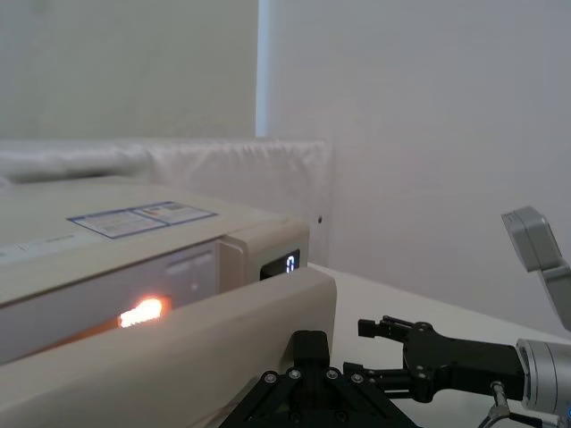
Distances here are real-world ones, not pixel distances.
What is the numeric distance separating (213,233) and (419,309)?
51.3 centimetres

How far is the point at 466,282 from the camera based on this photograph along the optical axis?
791 mm

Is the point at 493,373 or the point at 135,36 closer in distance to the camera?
the point at 493,373

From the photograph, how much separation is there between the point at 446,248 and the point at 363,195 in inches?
8.91

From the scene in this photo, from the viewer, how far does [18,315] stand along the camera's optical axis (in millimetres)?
144

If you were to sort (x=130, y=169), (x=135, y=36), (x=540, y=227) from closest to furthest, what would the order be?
(x=540, y=227) < (x=130, y=169) < (x=135, y=36)

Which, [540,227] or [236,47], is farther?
[236,47]

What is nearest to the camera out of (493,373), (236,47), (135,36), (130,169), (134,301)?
(134,301)

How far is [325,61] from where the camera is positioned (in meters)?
0.851

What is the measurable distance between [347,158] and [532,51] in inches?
16.38

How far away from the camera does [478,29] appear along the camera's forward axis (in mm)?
690

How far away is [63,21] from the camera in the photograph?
508mm

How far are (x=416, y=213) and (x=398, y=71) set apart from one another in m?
0.319

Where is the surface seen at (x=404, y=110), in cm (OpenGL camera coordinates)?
(26.5, 23.1, -78.5)

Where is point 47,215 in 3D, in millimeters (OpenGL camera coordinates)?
(-176, -1, -262)

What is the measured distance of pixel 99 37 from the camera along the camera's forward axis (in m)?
0.555

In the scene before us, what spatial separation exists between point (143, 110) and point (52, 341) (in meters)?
0.565

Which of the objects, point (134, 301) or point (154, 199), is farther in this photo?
point (154, 199)

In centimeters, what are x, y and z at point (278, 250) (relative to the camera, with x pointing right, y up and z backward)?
(-0.5, -2.7, -26.5)

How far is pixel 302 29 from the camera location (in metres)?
0.864

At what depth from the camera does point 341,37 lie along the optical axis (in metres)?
0.822

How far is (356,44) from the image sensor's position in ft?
2.651

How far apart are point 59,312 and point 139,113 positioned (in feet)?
1.817
